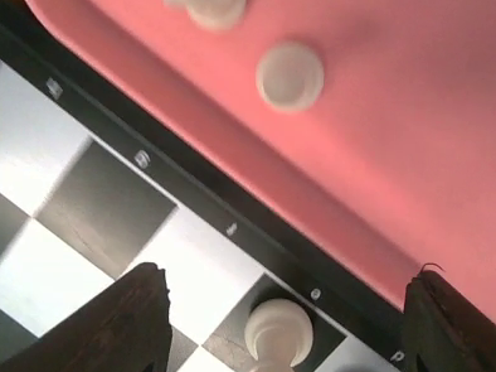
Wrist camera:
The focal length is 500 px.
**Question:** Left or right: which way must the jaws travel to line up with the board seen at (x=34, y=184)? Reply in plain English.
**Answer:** The board? left.

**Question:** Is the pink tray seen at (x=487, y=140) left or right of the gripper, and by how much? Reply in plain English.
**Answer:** Something like 5.9 cm right.

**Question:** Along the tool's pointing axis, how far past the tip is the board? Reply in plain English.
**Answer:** 4.8 cm from the fingertips.

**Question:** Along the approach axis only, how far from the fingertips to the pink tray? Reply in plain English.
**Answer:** 6.0 cm ahead.

